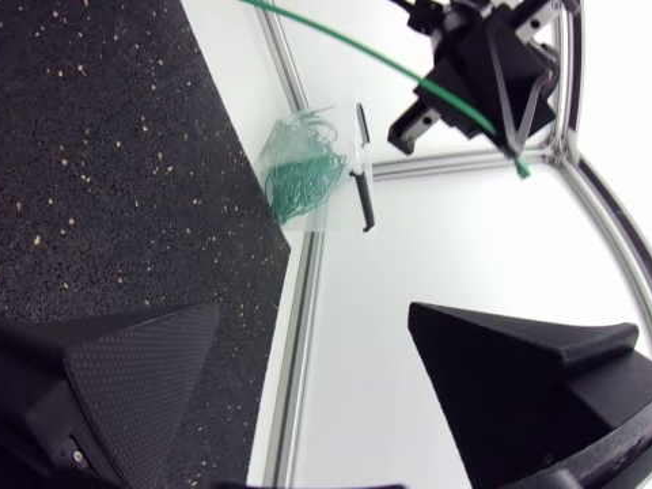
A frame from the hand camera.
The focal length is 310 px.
> Camera-to-spot at pixel [337, 201] range?
Its depth is about 20.8 inches.
> what depth is the spot at pixel [446, 41] at
Roughly 5.3 inches.
> Report the point-to-point distance between the spot at pixel [443, 374] and the spot at pixel [446, 41].
It comes to 6.4 inches.
